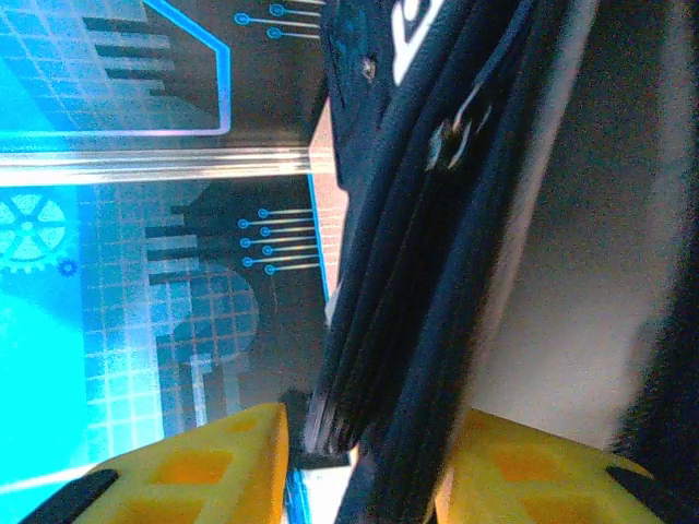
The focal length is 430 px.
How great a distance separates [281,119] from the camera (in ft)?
2.35

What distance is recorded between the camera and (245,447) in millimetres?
70

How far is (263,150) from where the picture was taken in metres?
0.80

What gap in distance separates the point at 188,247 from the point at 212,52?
345mm

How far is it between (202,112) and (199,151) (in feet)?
0.39

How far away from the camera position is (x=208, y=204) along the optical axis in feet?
2.58

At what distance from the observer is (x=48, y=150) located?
0.70 meters

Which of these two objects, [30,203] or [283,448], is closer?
[283,448]

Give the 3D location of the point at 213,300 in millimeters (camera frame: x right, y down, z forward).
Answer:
(-244, 61, 756)

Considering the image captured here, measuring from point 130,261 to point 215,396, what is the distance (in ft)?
0.90

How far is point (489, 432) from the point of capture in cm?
7.4

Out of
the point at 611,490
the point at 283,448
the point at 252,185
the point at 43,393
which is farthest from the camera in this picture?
the point at 252,185

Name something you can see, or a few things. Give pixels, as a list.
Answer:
- bag (438,218)

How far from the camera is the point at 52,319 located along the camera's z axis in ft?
2.24

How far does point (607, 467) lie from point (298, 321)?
74.2 cm

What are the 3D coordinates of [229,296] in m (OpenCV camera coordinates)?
(-0.217, 0.054, 0.765)

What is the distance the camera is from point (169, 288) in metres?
0.74

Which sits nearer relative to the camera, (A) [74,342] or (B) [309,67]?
(B) [309,67]
